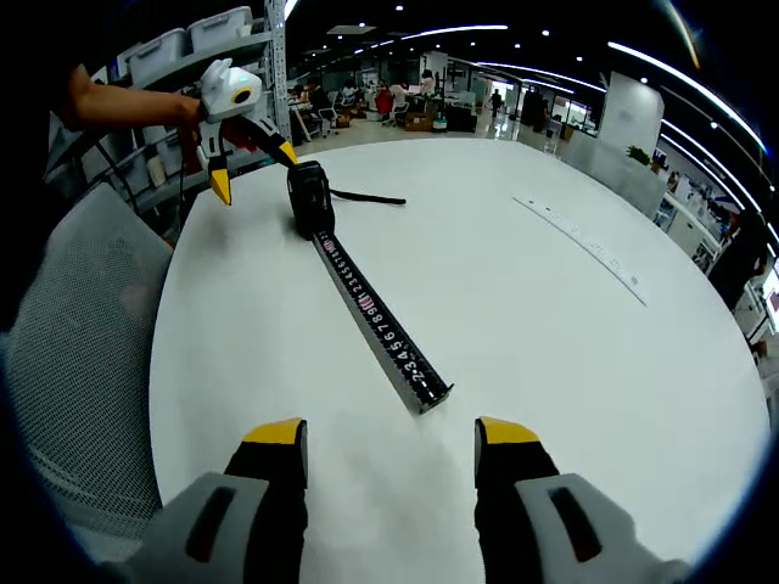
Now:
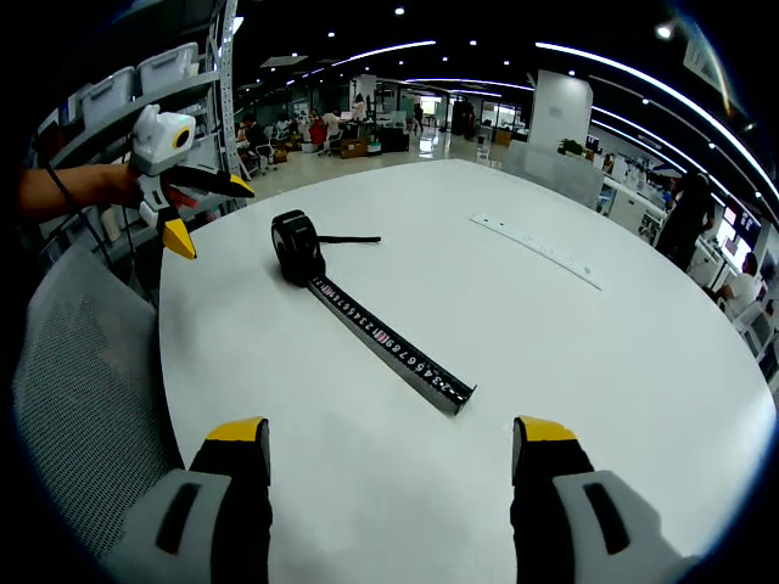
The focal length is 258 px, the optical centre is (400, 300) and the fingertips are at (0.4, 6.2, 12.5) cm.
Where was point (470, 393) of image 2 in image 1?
[445, 392]
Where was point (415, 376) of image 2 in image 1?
[386, 355]
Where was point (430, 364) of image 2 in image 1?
[408, 345]
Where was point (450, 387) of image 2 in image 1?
[424, 378]
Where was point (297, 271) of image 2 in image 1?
[305, 223]
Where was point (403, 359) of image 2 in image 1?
[380, 332]
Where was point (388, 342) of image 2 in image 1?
[371, 310]
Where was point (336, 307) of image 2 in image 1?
[332, 263]
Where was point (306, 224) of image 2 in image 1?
[317, 174]
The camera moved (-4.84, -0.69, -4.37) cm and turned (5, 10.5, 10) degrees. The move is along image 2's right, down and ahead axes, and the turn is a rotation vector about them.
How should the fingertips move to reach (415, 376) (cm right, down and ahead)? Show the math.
Match in image 1: (386, 355)
Lens distortion: small
With the camera's turn undone = (386, 355) rotated by (-5, -10.5, -10) degrees = (349, 387)
Disparity in x = 349 − 415 = -66 px
Pixels from centre = 349 − 400 = -51 px
Depth = (focal length × move right − pixels from centre × move ahead) ÷ disparity = (258 × (-4.84) − (-51) × (-4.37)) ÷ (-66) = (-1248.72 − 222.87) ÷ (-66) = -1471.59 ÷ (-66) = 22.3 cm
Right of the camera ≈ 1.4 cm
Down from the camera ≈ 6.8 cm
Offset = (right, down, depth) − fingertips = (1.4, 6.8, 22.3) − (0.4, 6.2, 12.5) = (1.0, 0.6, 9.8) cm
Would closing now pinch that exact spot? no
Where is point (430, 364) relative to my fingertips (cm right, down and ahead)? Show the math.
Match in image 1: (408, 345)
Lens distortion: small
With the camera's turn undone = (408, 345) rotated by (-5, -10.5, -10) degrees = (370, 371)
Disparity in x = 370 − 430 = -60 px
Pixels from centre = 370 − 400 = -30 px
Depth = (focal length × move right − pixels from centre × move ahead) ÷ disparity = (258 × (-4.84) − (-30) × (-4.37)) ÷ (-60) = (-1248.72 − 131.1) ÷ (-60) = -1379.82 ÷ (-60) = 23.0 cm
Right of the camera = (x − centre x) × depth ÷ focal length = (430 − 400) × 23.0 ÷ 258 = 2.7 cm
Down from the camera = (y − centre y) × depth ÷ focal length = (364 − 300) × 23.0 ÷ 258 = 5.7 cm
Offset = (right, down, depth) − fingertips = (2.7, 5.7, 23.0) − (0.4, 6.2, 12.5) = (2.3, -0.5, 10.5) cm
Would closing now pinch that exact spot? no
